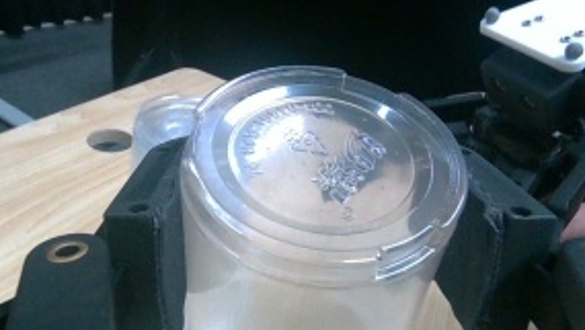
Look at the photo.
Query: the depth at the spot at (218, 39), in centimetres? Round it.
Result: approx. 130 cm
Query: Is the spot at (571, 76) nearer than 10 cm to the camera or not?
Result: nope
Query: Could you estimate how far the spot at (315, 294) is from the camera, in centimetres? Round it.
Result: approx. 7 cm
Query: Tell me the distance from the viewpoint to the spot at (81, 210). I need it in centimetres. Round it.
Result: approx. 38 cm
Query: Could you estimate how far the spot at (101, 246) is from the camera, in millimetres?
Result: approx. 70 mm
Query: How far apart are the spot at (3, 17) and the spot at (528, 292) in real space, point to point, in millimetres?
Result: approx. 2500 mm
